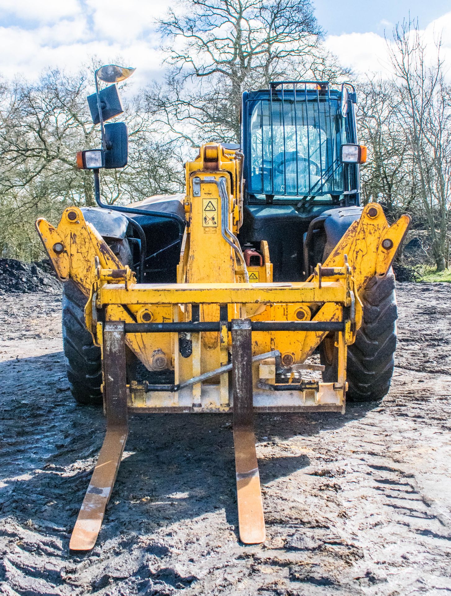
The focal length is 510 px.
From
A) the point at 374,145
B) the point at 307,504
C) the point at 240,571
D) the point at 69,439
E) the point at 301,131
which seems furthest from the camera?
the point at 374,145

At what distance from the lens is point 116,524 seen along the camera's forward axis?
87.7 inches

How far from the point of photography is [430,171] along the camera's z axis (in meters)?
15.8

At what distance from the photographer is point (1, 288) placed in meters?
12.6

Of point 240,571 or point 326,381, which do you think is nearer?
point 240,571

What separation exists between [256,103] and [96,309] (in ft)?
9.21

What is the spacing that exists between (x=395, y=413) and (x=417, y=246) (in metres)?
17.0

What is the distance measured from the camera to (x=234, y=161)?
3.46 meters

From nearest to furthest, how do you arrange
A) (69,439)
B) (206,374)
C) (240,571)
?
1. (240,571)
2. (206,374)
3. (69,439)

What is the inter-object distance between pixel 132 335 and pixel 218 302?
662 millimetres

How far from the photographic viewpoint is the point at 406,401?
3.93m

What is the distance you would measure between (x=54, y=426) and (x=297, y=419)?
1.72 meters

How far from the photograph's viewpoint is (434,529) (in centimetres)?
214

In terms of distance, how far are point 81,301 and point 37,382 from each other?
66.5 inches

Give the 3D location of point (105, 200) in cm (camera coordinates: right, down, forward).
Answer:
(-394, -321, 1667)

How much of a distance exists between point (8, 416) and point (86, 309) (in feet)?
5.02

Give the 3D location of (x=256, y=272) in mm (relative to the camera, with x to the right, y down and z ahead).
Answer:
(231, -193, 3793)

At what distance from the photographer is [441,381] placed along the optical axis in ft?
14.8

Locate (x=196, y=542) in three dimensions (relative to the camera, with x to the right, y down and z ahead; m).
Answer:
(-0.12, 0.99, 2.06)

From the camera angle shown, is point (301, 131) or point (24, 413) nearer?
point (24, 413)

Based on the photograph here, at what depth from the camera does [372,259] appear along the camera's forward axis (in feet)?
10.4

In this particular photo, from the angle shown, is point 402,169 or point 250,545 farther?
point 402,169

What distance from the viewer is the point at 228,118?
1738 centimetres
